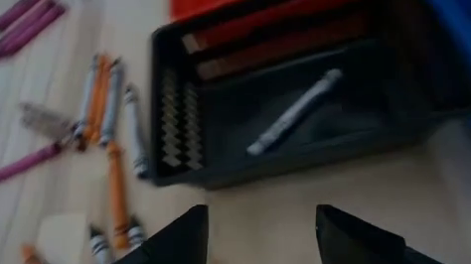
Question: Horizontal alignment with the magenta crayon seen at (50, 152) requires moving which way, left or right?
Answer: left

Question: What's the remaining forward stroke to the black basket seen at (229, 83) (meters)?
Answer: around 0.150 m

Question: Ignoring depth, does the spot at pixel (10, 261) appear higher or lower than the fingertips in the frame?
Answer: lower

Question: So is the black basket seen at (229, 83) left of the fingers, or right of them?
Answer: left

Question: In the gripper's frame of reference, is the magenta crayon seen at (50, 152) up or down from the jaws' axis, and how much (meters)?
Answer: down by 0.025 m

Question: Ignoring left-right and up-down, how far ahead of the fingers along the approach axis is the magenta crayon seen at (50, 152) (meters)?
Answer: around 0.156 m

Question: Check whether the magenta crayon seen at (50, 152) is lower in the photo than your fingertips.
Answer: no

